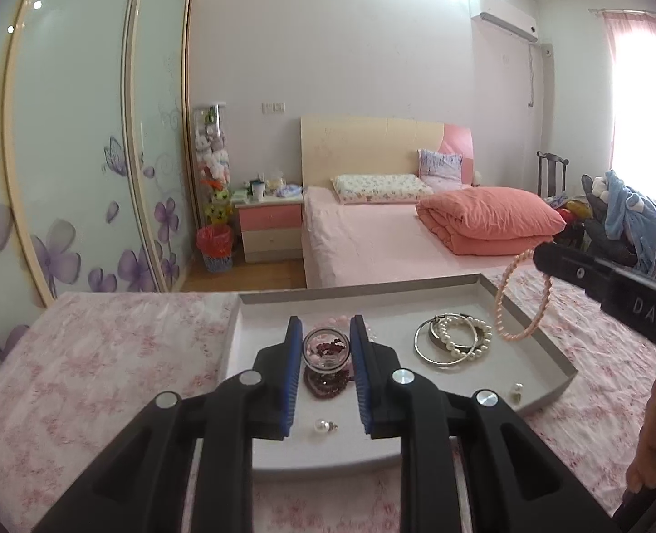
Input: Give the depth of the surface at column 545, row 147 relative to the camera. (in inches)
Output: 83.3 in
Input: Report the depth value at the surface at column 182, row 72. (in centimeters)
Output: 147.8 cm
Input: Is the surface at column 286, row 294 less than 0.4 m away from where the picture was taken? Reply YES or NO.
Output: YES
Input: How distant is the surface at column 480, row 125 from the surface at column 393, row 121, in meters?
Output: 0.909 m
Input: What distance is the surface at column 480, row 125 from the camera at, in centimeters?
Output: 202.3 cm
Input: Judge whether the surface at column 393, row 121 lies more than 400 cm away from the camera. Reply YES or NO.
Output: NO
